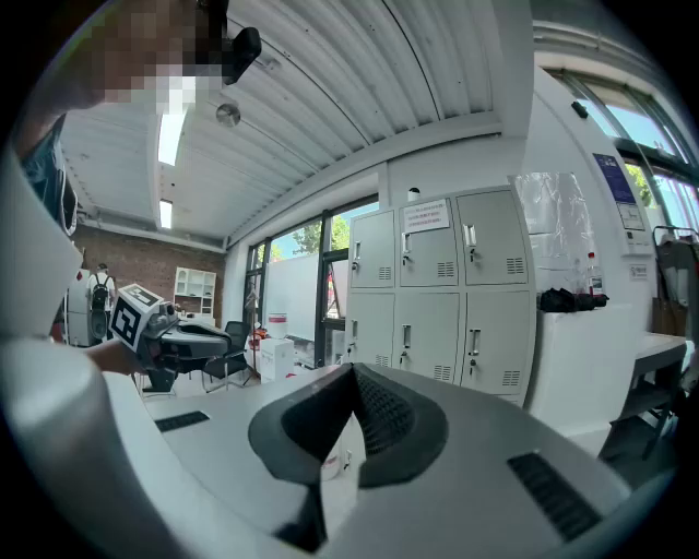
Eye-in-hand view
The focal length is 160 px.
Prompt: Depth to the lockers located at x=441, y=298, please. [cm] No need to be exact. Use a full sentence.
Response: In this image, the depth of the lockers located at x=441, y=298 is roughly 68 cm.

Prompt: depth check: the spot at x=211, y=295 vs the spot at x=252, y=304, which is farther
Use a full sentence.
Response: From the camera's viewpoint, the farther of the spot at x=211, y=295 and the spot at x=252, y=304 is the spot at x=211, y=295.

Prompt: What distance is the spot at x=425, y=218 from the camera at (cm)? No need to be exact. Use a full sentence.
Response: From the lens, the spot at x=425, y=218 is about 76 cm away.

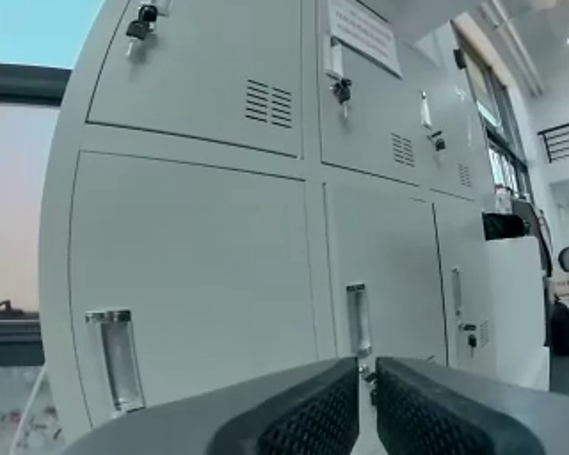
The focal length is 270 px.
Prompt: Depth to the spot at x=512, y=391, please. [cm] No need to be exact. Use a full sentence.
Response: In this image, the depth of the spot at x=512, y=391 is roughly 5 cm.

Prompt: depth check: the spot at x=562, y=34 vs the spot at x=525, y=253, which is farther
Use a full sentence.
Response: From the camera's viewpoint, the farther of the spot at x=562, y=34 and the spot at x=525, y=253 is the spot at x=562, y=34.

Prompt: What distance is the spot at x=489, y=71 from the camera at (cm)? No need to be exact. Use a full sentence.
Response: From the lens, the spot at x=489, y=71 is about 380 cm away.

